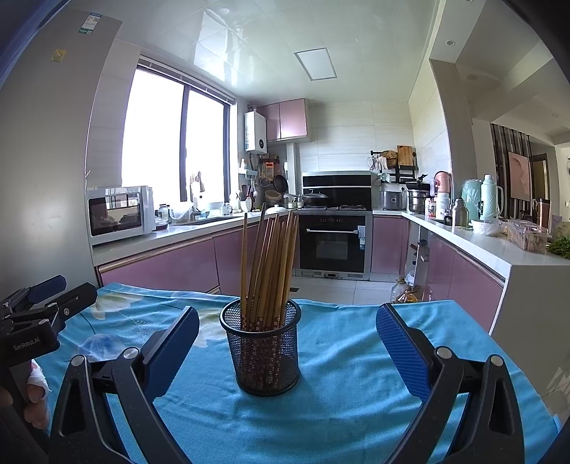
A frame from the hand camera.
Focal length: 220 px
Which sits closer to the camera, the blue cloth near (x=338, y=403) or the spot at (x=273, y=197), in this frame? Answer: The blue cloth near (x=338, y=403)
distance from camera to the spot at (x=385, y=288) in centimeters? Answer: 215 cm
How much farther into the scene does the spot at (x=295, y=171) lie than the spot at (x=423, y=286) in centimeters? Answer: 140 cm
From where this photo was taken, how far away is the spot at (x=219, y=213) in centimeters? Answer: 215 cm
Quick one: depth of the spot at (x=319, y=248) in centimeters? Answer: 253 cm
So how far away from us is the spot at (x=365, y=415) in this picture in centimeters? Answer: 17 cm
